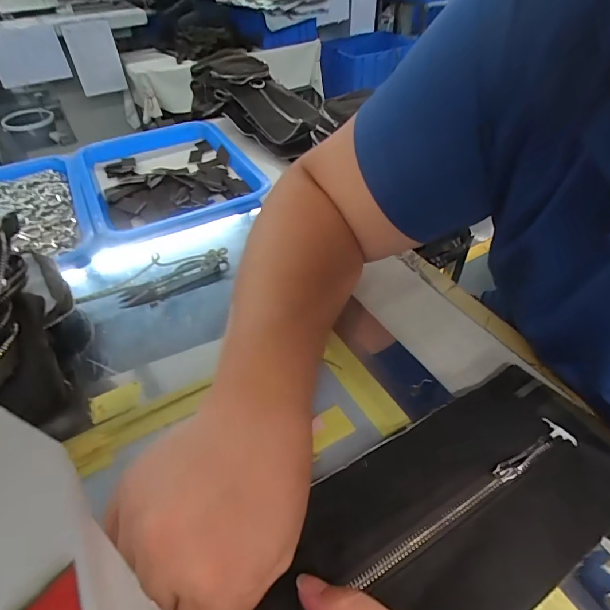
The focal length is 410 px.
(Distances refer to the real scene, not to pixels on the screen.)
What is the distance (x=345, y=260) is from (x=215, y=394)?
15.7 cm

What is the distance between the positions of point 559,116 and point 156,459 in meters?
0.274

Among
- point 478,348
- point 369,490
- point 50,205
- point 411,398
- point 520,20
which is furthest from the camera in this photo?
point 50,205

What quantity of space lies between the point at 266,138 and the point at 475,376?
504mm

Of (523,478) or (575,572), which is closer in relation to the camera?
(575,572)

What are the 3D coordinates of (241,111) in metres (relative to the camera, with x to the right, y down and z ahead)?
(-0.107, -0.325, 0.682)

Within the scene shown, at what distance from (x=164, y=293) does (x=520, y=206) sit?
0.319 meters

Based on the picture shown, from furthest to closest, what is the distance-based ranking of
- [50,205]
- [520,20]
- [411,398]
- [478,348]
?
[50,205]
[478,348]
[411,398]
[520,20]

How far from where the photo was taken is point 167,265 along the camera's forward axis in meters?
0.422

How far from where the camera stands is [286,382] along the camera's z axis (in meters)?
0.247

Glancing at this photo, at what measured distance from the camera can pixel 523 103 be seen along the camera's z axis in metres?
0.224

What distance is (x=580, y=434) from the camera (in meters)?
0.288

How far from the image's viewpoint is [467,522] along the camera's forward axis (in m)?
0.250

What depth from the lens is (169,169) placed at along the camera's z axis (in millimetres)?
611

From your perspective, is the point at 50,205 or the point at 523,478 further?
the point at 50,205

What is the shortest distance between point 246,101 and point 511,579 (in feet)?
2.307

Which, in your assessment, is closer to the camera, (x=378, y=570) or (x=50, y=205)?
(x=378, y=570)

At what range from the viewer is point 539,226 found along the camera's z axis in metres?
0.254

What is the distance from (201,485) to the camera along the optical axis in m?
0.186

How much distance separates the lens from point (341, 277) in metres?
0.329

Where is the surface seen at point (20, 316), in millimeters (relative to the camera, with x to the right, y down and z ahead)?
(-221, 9, 316)

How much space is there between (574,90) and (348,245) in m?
0.179

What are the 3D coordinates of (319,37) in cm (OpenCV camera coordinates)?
(7.8, -148.4, 225.1)
